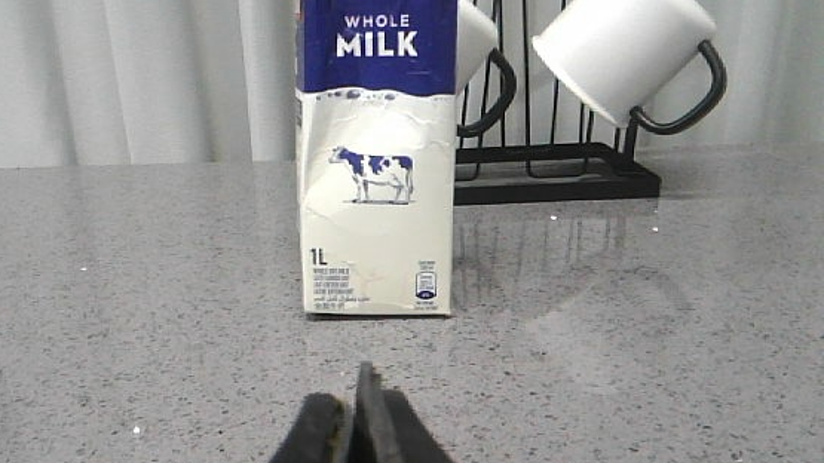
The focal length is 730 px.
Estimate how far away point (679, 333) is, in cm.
34.8
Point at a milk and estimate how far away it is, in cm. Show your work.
Position in the image: (376, 11)
Opposite edges: (297, 131), (453, 133)
Size in pixels = √((453 - 297)² + (133 - 131)²) = 156 px
Actual size ≈ 7.1 cm
Distance from the camera = focal length × actual size / size in pixels = 730 × 7.1 / 156 = 33.2 cm
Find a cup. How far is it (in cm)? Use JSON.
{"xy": [634, 28], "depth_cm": 47.7}
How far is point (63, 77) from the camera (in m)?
0.700
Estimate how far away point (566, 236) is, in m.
0.479
